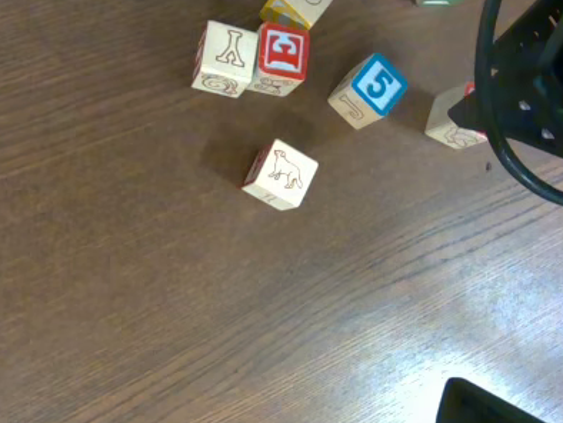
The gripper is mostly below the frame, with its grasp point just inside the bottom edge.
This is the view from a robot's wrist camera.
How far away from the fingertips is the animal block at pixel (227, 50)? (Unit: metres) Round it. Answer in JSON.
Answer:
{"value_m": 0.22}
